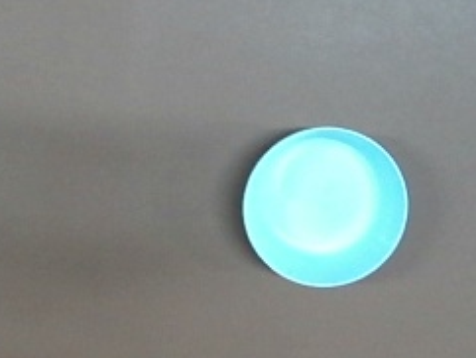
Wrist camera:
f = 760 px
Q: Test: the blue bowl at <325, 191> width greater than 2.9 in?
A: yes
